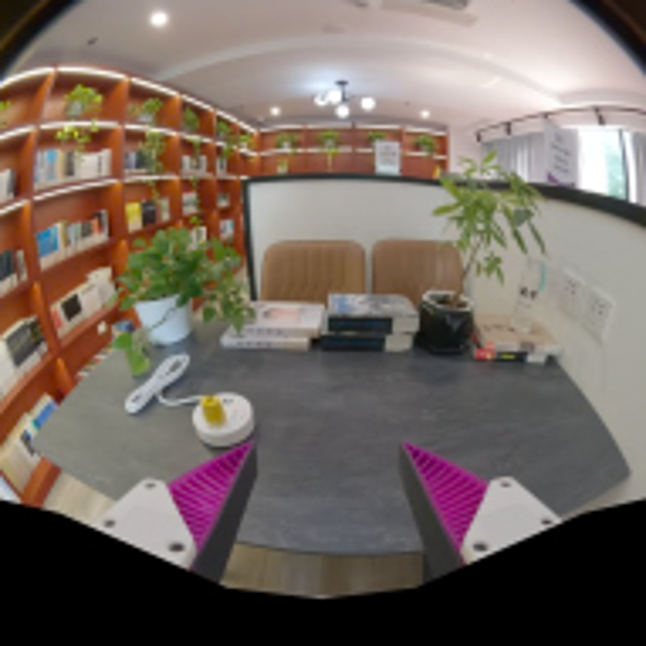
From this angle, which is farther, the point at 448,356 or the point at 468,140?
the point at 468,140

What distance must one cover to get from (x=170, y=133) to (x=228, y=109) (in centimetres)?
157.9

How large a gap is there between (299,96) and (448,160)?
2.61 metres

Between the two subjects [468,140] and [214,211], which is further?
[468,140]

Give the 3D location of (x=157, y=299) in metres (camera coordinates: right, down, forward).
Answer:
(-0.394, -0.059, 0.625)

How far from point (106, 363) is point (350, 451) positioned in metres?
0.65

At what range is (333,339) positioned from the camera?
2.161 feet

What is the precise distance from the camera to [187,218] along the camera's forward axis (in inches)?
105.57

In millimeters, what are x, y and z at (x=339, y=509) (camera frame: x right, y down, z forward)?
(21, 232, 317)

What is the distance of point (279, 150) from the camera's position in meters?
4.37

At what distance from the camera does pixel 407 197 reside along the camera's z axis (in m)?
1.53

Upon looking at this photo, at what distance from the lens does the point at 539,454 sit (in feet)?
1.13

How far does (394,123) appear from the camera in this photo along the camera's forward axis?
3927 millimetres

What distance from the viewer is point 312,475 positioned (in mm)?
368

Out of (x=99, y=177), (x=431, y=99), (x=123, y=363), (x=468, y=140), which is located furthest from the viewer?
(x=468, y=140)

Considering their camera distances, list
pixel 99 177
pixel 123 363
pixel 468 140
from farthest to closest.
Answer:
pixel 468 140 > pixel 99 177 > pixel 123 363

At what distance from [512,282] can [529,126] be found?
3.03 meters

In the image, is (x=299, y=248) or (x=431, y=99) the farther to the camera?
(x=431, y=99)

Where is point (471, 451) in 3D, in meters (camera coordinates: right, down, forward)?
(0.230, 0.196, 0.383)

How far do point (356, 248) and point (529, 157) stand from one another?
3.18m

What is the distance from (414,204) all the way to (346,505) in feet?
5.23

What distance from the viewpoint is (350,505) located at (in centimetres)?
32.1

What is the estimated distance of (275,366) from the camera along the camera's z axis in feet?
2.01
